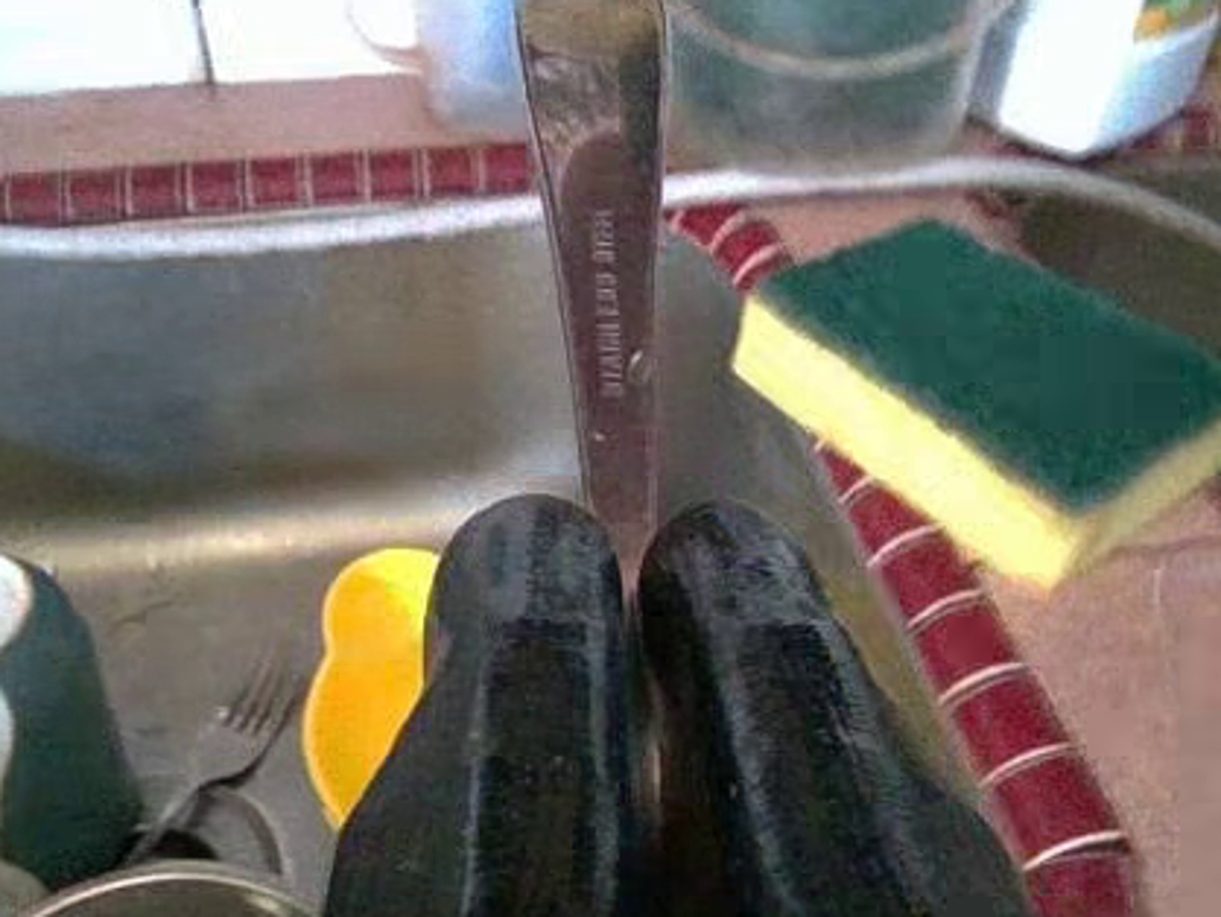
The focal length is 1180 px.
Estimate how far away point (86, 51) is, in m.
0.425
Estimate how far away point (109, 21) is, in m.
0.420
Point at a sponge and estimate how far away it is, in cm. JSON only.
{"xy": [1015, 404], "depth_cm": 26.0}
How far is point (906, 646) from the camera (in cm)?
25.6
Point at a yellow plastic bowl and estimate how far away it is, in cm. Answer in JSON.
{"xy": [366, 687], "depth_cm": 36.1}
